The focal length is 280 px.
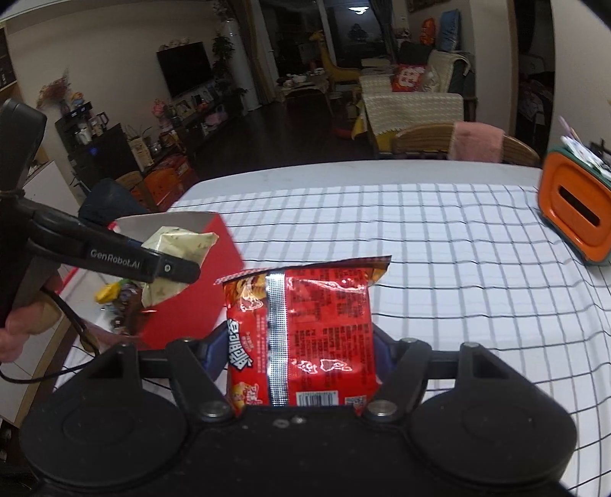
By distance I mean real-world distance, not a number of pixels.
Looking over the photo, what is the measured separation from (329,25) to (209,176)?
3.33 metres

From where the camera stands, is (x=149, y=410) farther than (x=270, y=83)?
No

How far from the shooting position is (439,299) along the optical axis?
333 millimetres

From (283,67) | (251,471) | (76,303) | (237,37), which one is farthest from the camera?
(283,67)

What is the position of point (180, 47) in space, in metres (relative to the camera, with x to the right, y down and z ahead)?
(-1.591, -2.857, 2.743)

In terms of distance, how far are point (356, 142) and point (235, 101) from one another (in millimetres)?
2519

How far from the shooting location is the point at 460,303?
0.32 m

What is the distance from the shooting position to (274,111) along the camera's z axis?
3.83 meters

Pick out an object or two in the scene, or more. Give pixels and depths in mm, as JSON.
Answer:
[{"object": "red foil packet", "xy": [302, 329], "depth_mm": 118}]

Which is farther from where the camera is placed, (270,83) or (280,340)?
(270,83)

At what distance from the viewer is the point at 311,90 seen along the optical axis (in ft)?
9.73

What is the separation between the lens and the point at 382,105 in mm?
1644

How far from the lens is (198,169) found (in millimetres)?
2752

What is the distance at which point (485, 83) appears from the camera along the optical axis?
137.1 cm

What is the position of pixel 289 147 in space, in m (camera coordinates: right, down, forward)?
(-0.098, -1.113, 2.614)

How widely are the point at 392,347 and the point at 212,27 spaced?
514.4cm

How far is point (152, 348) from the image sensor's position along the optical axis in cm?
26.9

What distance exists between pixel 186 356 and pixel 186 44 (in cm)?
438.3
